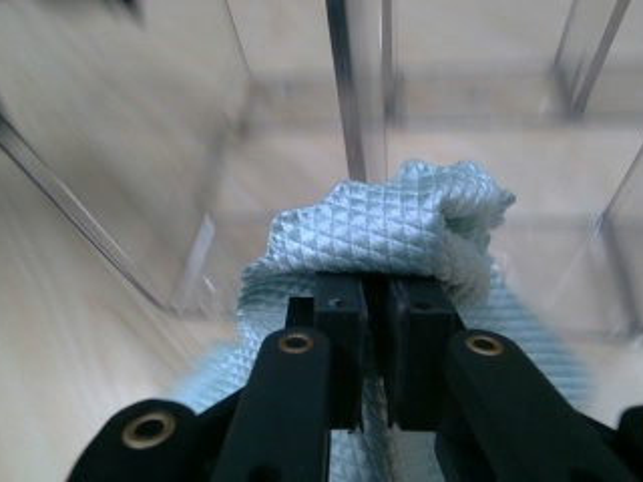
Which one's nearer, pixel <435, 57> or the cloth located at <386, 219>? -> the cloth located at <386, 219>
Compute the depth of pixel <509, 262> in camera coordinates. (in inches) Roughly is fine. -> about 6 in
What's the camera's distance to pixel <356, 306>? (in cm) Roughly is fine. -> about 8 cm
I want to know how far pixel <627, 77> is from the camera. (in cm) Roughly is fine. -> about 20 cm
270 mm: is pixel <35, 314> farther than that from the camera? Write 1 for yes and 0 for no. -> 0
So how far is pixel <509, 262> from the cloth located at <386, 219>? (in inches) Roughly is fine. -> about 4 in
